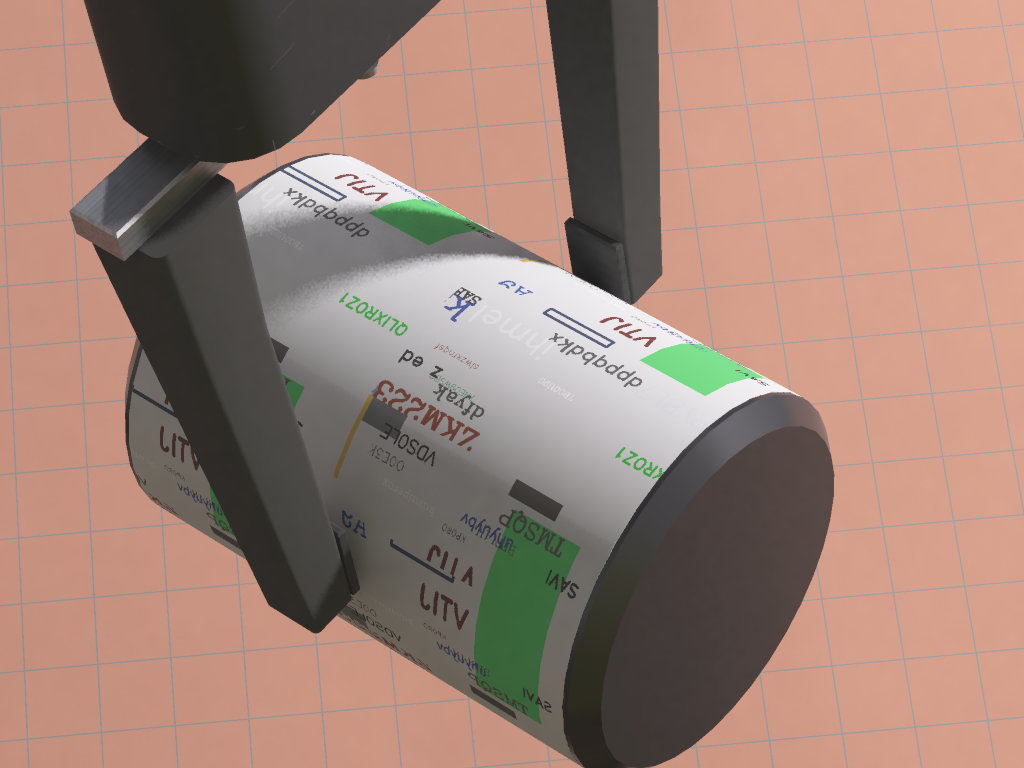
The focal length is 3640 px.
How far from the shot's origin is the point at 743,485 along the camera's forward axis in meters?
0.611

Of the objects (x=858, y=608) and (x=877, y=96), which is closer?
(x=858, y=608)

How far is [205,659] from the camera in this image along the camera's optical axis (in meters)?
0.945

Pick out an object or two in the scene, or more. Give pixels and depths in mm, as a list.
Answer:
- can (519, 467): 605 mm

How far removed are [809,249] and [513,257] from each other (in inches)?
14.58

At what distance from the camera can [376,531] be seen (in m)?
0.618

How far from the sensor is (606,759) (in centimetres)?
61.9

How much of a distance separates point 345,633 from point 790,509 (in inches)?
13.13

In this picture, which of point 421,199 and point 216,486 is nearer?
point 216,486

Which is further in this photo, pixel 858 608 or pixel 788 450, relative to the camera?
pixel 858 608

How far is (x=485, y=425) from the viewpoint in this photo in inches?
24.00

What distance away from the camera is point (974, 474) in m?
0.971

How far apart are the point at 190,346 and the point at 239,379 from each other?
0.054 ft

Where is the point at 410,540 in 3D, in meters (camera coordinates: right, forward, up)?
(-0.017, 0.614, -0.026)

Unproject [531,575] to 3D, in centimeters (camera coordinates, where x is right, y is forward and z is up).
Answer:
(0.3, 60.1, -3.2)

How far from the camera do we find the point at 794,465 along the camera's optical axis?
0.624 meters

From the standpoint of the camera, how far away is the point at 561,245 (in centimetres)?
100.1

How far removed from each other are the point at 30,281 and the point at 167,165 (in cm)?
46.9
